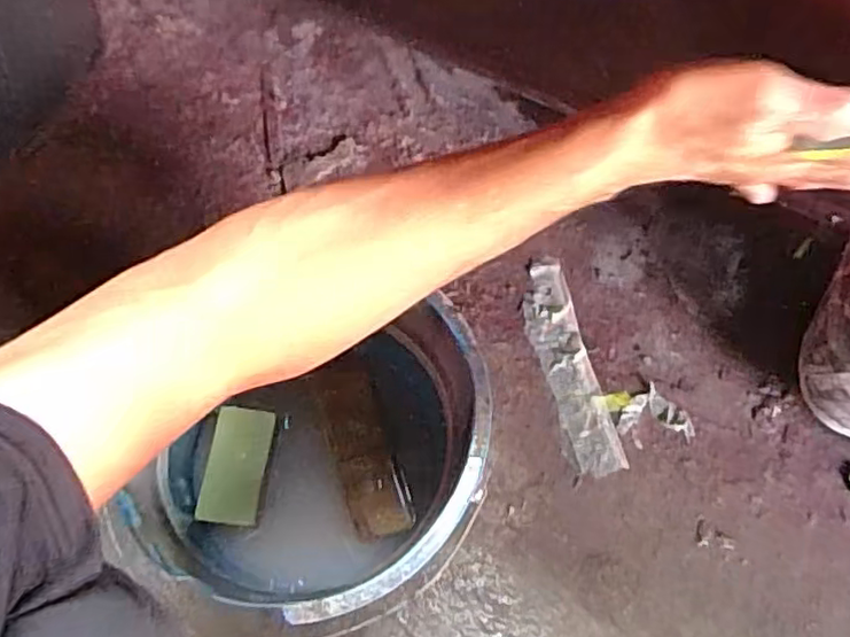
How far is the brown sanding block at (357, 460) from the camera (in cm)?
61.6
